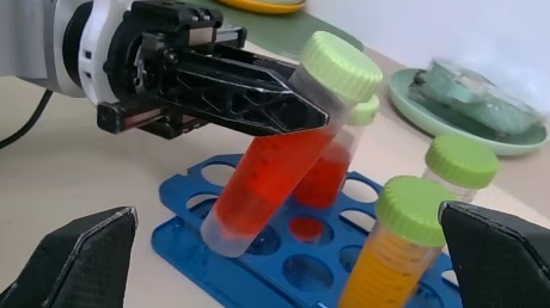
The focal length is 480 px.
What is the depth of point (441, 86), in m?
0.536
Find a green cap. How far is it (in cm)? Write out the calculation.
Position in the image: (460, 160)
Opposite edges: (430, 145), (492, 176)
Span in the image = √((492 − 430)² + (176 − 145)²) = 69 px
True span ≈ 3.2 cm
Depth = focal length × true span / span in the image = 480 × 3.2 / 69 = 22.3 cm
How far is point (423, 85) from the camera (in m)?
0.568
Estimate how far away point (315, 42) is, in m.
0.181
